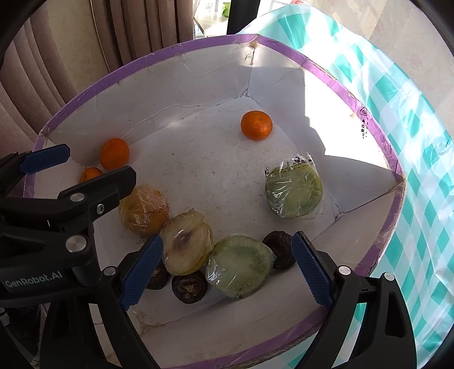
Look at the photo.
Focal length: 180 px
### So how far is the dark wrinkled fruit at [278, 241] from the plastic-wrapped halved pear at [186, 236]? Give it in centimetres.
8.7 cm

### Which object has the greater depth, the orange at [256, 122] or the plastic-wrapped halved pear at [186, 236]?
the orange

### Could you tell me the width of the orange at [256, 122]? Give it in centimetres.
4.2 cm

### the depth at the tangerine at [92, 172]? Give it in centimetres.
17.6 cm

